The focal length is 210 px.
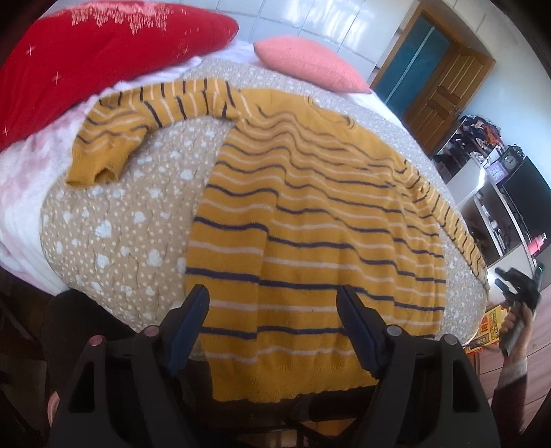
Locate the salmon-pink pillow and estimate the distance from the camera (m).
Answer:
[307, 62], 0.485 m

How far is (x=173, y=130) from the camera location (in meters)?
0.23

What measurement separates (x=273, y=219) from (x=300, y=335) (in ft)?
0.35

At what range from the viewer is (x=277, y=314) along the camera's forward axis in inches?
6.45

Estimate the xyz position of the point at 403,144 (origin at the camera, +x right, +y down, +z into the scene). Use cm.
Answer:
(40.8, -27.0, 53.2)

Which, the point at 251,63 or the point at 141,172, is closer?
the point at 141,172

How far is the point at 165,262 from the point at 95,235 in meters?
0.07

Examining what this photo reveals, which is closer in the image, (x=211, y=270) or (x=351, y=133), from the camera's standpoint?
(x=211, y=270)

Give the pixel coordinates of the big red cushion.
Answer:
(103, 52)

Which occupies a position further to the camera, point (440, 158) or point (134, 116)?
point (440, 158)

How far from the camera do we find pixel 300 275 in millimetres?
183

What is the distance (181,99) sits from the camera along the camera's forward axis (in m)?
0.26

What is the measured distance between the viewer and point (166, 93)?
281 mm

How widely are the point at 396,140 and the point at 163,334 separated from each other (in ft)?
2.25

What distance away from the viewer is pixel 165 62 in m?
0.35

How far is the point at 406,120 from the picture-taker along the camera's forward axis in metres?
2.33

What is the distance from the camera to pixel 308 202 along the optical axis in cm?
22.3

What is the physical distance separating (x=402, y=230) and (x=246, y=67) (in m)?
0.57

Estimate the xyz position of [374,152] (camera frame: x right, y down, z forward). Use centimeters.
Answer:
(19.3, -14.9, 35.3)
